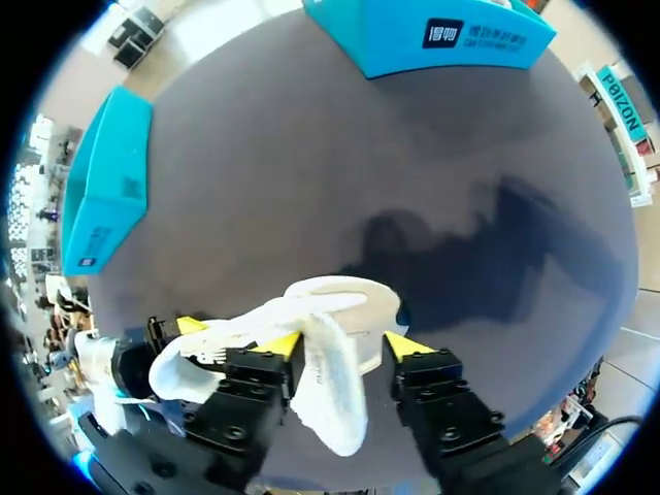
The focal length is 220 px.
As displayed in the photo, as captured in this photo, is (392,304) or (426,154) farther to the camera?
(426,154)

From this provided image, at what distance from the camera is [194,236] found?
24.5 cm

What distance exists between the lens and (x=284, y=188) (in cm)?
23.0

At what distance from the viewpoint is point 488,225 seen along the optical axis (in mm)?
207

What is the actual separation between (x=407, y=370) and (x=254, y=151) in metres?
0.274

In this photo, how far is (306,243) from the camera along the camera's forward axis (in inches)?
8.99

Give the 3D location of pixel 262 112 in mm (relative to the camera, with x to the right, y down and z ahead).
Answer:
(-110, -189, 232)

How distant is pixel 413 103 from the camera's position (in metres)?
0.212

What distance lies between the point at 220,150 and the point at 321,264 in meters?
0.213

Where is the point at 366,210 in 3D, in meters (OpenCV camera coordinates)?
(0.023, -0.044, 0.221)

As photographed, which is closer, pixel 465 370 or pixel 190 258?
pixel 465 370

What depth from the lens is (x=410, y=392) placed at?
0.233 ft

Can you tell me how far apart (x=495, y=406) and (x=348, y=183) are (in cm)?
37.7

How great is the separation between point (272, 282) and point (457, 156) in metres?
0.257

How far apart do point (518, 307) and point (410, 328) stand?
14.8 cm

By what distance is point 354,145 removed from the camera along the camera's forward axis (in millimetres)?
221

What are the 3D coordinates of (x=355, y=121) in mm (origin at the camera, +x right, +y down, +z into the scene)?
(12, -155, 220)

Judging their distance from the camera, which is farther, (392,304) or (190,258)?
(190,258)

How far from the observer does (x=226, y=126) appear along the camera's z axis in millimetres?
238

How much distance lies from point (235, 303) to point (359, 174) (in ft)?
0.690

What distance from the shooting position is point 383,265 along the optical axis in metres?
0.221
